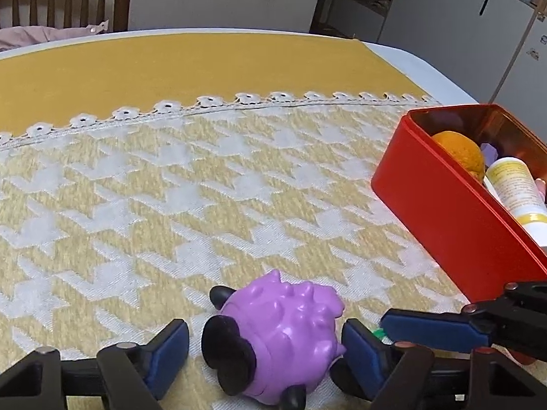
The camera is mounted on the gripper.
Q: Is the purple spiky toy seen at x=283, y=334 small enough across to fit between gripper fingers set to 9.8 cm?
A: Yes.
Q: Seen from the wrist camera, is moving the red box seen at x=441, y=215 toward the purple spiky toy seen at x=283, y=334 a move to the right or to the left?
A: left
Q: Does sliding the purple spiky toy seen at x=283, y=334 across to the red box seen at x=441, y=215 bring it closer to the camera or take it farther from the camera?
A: farther
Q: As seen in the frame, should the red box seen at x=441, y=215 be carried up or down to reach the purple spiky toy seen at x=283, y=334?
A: down
